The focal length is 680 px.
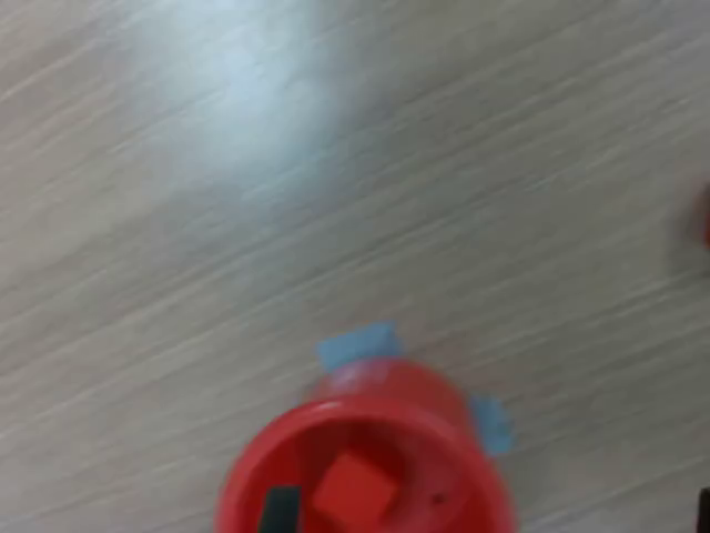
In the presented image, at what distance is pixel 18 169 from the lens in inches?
11.40

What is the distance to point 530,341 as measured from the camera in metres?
0.273

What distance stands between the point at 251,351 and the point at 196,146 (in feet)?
0.290

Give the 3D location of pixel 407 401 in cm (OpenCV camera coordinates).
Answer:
(1.7, 4.2, 21.3)

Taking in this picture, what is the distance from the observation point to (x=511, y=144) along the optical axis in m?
0.261

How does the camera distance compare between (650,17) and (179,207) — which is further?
(179,207)

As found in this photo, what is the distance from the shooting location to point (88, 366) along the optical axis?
0.985 feet

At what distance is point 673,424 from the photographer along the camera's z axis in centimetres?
27.1

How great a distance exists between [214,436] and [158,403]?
0.029 metres

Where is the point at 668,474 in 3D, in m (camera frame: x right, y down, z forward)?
(0.126, 0.082, 0.274)

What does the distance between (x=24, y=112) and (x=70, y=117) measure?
2.0 cm

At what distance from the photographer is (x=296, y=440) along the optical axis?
0.901 feet

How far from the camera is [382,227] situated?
0.273 m

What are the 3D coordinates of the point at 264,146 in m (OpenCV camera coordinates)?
(-0.036, -0.050, 0.274)

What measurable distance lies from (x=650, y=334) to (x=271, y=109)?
173 mm

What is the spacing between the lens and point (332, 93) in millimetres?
267

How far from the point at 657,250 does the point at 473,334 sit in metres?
0.077

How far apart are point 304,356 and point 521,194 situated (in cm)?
11.1

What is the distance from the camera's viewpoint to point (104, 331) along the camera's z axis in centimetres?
29.7

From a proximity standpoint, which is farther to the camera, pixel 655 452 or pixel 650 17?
pixel 655 452
